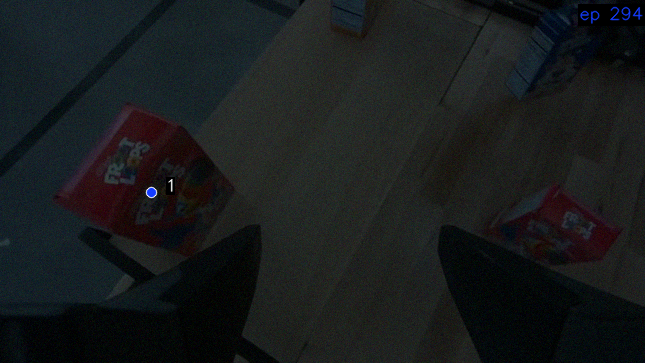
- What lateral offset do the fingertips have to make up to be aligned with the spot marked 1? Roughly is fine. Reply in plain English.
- The TCP must translate sideways to align with the spot marked 1, by 5 inches to the left.
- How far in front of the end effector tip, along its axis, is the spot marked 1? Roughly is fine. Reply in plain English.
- Measured along the approach axis, the fingertips are short of the spot marked 1 by 3 inches.
